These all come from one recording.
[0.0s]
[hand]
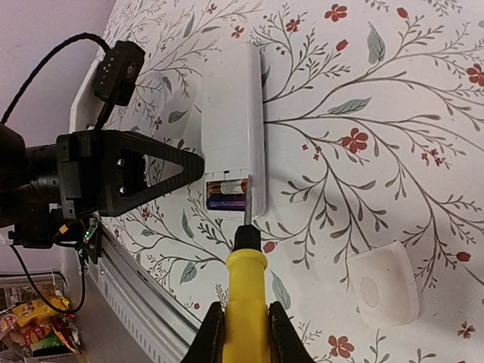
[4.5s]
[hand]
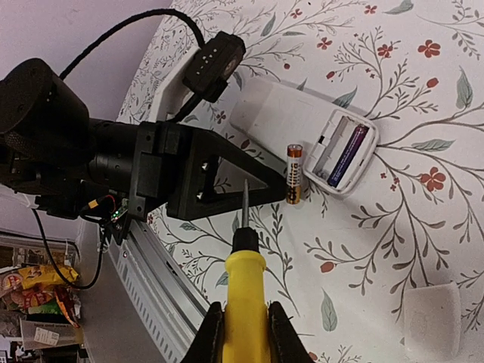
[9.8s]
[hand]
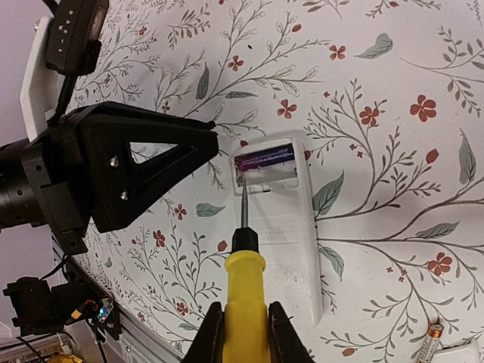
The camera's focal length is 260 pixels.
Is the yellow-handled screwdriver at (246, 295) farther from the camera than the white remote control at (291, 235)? nope
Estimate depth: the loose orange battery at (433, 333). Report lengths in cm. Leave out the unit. 11.2
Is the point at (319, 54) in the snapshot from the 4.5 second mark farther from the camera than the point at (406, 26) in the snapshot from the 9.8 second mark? yep
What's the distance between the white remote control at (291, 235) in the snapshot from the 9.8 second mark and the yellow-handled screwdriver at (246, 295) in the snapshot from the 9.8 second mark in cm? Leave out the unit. 7.7
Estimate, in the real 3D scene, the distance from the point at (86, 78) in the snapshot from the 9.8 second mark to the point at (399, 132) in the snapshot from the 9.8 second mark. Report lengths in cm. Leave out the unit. 44.5
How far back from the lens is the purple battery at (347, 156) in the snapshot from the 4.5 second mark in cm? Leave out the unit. 15.8
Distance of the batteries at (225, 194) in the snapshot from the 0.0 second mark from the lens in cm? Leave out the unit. 18.5
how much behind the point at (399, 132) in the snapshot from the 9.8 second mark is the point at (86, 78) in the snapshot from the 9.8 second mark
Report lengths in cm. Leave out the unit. 22.2
